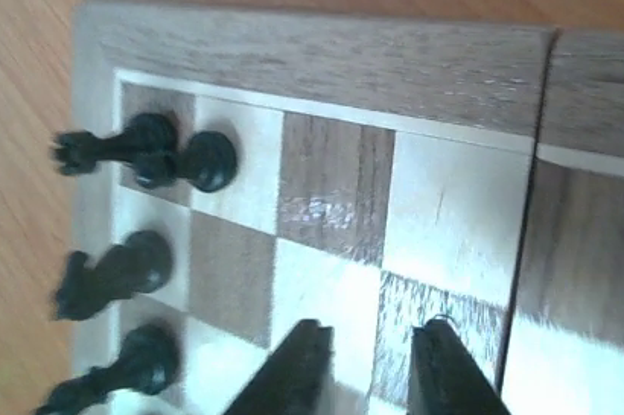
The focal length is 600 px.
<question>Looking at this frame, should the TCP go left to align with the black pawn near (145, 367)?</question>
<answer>yep</answer>
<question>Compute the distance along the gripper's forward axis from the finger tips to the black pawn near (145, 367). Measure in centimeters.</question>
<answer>4.8</answer>
